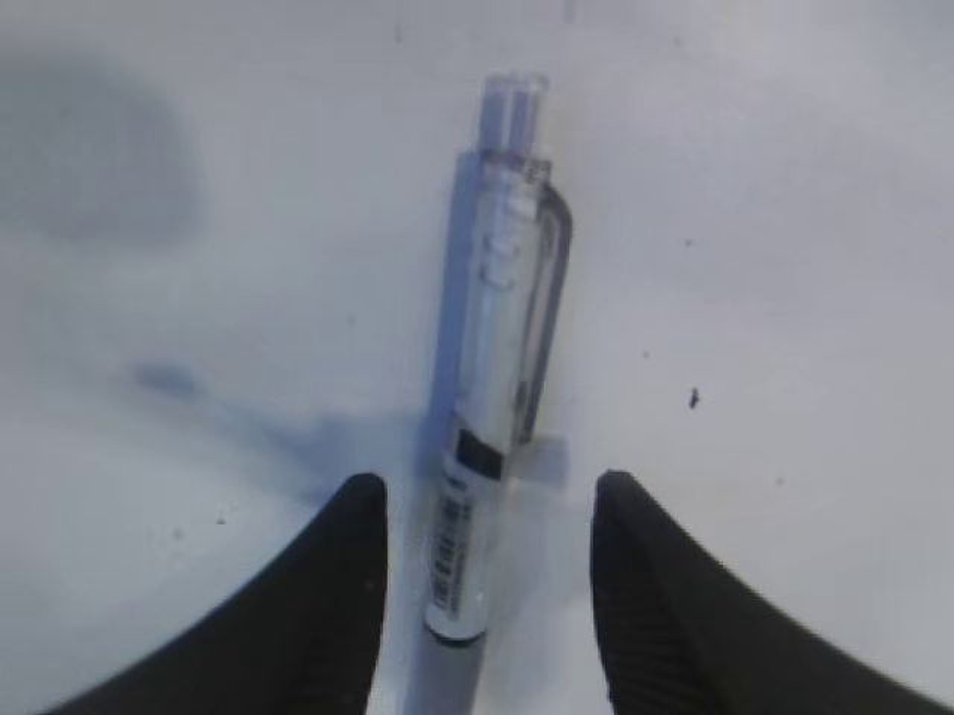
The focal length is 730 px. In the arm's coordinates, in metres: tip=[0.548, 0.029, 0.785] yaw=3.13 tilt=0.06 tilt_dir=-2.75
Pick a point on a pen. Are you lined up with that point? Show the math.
Pen: at (522, 224)
Going straight down, the gripper lands at: (490, 515)
Gap right in the image ≈ 0.003 m
Gap up in the image ≈ 0.050 m
Image right, in the arm's axes = (cos(yaw), sin(yaw)) = (cos(3.13), sin(3.13)) = (-1.000, 0.012)
Image up, in the arm's axes = (-sin(yaw), cos(yaw)) = (-0.012, -1.000)
Move = gap right × image right + gap up × image up = 0.003 × (-1.000, 0.012) + 0.050 × (-0.012, -1.000) = (-0.004, -0.050) m
Target = tip + move = (0.548, 0.029) + (-0.004, -0.050) = (0.544, -0.021) m
Distance to move = √((-0.004)² + (-0.050)²) = 0.050 m
Lined up (within 0.02 m)? 0.050 ≥ 0.02, so no
